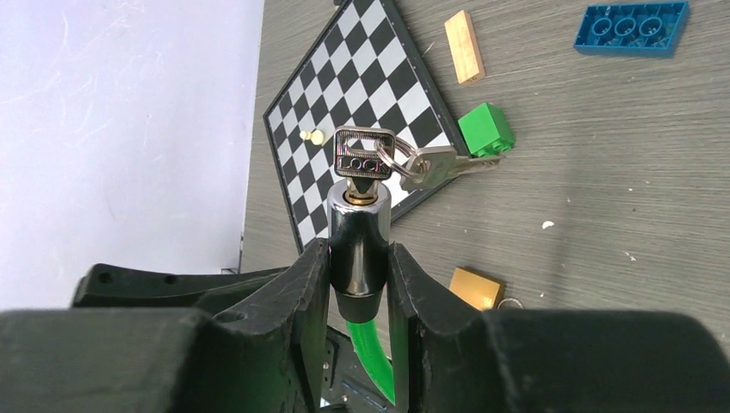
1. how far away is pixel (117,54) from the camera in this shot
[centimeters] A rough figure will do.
64 cm
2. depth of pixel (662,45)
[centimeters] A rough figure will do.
26 cm
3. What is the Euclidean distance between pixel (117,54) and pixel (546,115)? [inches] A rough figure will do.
27 in
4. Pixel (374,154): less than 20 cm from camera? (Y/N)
Y
